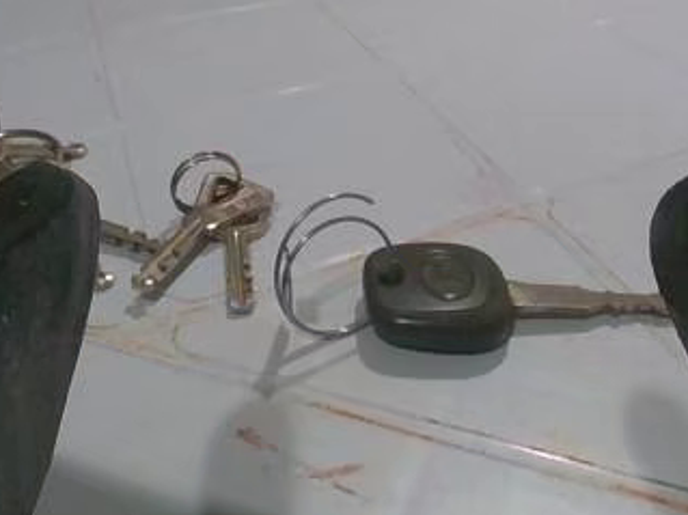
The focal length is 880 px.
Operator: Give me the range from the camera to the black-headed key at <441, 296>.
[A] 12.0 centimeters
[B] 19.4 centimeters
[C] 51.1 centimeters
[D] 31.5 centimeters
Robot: B
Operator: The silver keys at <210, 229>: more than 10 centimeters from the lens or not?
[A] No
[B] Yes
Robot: B
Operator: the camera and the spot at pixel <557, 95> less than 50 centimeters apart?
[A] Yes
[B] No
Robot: A
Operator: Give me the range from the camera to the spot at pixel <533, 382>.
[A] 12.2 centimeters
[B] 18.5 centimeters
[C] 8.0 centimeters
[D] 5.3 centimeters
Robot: B
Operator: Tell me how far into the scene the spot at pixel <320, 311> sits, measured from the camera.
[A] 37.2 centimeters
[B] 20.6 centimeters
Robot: B
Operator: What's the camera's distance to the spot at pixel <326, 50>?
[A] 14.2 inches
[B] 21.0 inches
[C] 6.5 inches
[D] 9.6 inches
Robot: A
